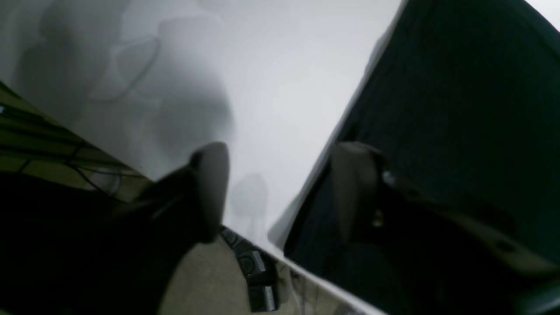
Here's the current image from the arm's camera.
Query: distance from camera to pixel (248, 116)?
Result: 22.5 cm
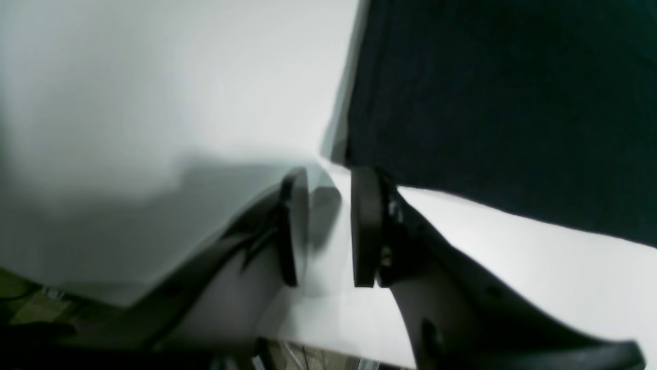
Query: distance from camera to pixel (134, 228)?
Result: 11.0 cm
